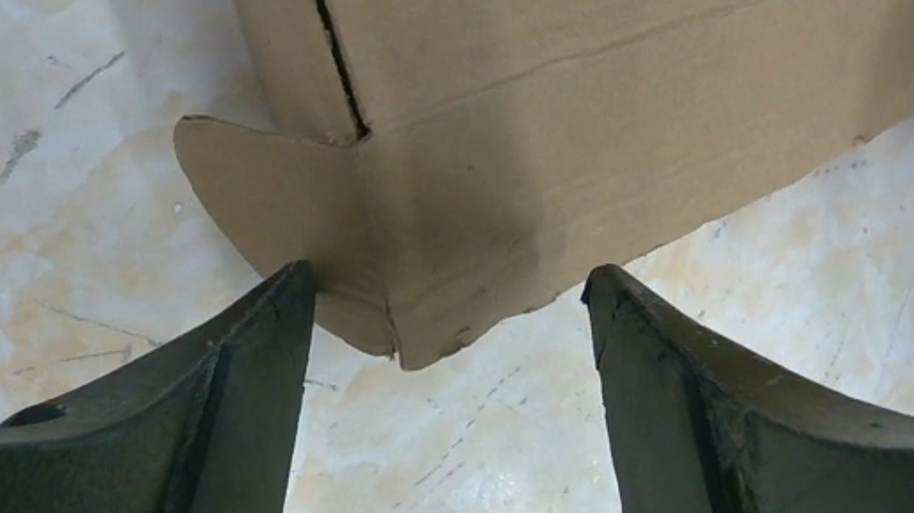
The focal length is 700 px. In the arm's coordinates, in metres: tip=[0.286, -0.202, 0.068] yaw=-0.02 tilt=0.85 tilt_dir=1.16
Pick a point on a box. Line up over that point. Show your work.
Box: pixel (567, 9)
Going straight down, the gripper lands at: (457, 281)
Offset right in the picture ≈ 0.021 m
Offset up in the picture ≈ 0.057 m
Picture right, in the arm's axes = (cos(yaw), sin(yaw)) = (cos(-0.02), sin(-0.02)) = (1.000, -0.020)
Picture up, in the arm's axes = (-sin(yaw), cos(yaw)) = (0.020, 1.000)
Move = offset right × picture right + offset up × picture up = 0.021 × (1.000, -0.020) + 0.057 × (0.020, 1.000) = (0.022, 0.057) m
Target = tip + move = (0.286, -0.202) + (0.022, 0.057) = (0.308, -0.145) m
Distance to move = √(0.022² + 0.057²) = 0.061 m
Lined up before moving (within 0.02 m)? 0.061 ≥ 0.02, so no
